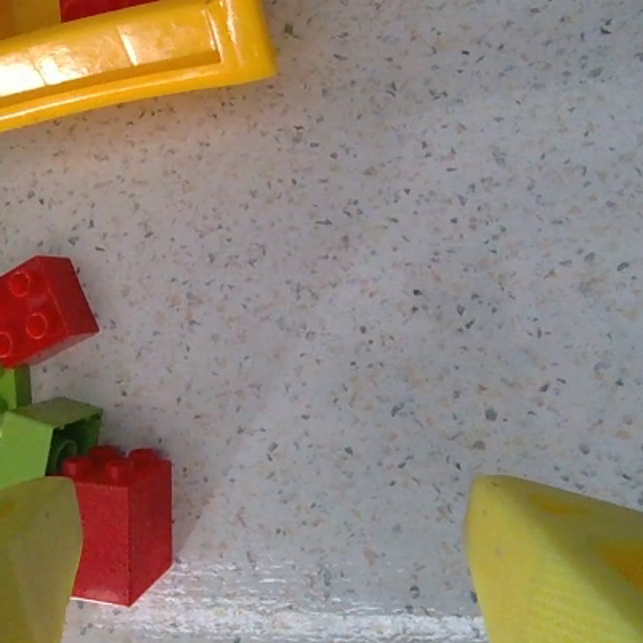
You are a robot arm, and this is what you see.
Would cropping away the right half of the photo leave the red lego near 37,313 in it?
yes
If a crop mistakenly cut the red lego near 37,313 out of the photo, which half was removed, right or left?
left
